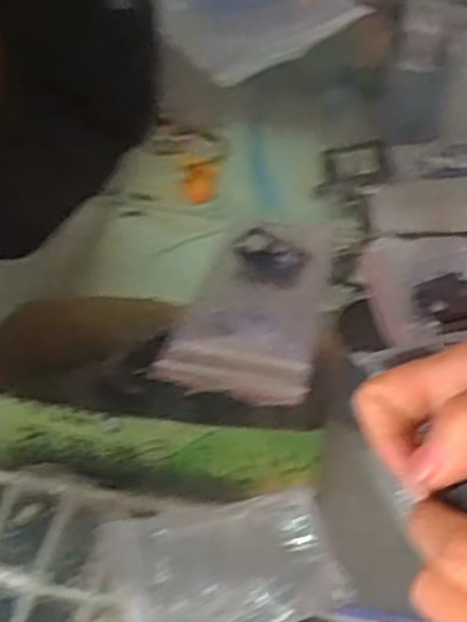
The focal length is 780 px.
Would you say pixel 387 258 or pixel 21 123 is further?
pixel 387 258

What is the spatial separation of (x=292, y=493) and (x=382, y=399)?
10.8 centimetres

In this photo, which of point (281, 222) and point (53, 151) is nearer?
point (53, 151)

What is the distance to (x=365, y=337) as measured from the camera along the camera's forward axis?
0.686 meters

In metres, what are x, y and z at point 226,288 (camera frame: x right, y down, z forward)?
(-0.002, -0.011, 0.443)

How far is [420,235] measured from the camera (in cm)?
85.1

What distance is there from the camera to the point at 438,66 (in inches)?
36.62

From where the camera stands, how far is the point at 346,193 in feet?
2.877

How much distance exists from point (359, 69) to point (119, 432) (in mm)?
523

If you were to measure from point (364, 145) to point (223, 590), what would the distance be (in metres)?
0.717

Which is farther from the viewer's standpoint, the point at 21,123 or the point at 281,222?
the point at 281,222

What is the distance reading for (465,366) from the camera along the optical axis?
0.777 feet

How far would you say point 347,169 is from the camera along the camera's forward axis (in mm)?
905

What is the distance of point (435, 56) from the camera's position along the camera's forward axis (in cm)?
91.6

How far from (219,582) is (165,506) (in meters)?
0.295

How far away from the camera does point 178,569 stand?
0.324 meters

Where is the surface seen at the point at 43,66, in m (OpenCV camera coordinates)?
(-0.085, -0.109, 0.407)

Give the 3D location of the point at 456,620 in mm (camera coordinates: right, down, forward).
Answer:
(62, 86, 200)

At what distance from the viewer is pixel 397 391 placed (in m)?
0.246

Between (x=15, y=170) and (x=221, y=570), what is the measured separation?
0.760 ft

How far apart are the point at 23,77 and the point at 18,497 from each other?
331mm
